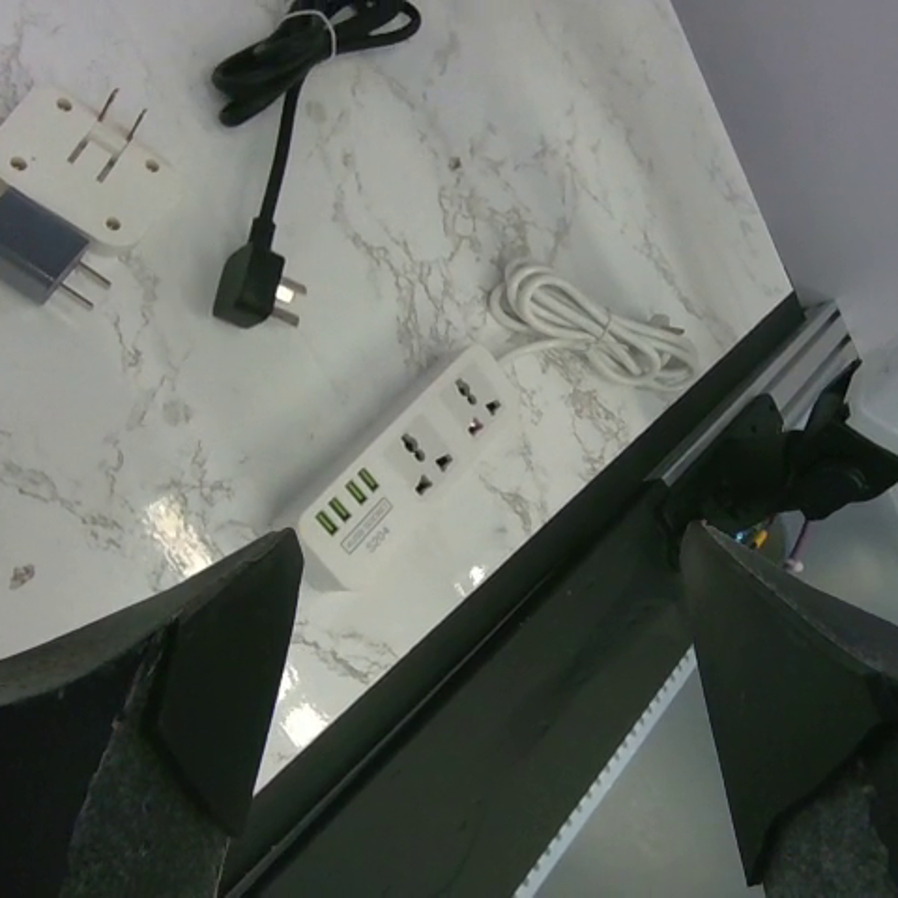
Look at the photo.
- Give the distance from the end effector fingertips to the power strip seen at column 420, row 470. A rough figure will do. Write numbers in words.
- Twenty-four centimetres
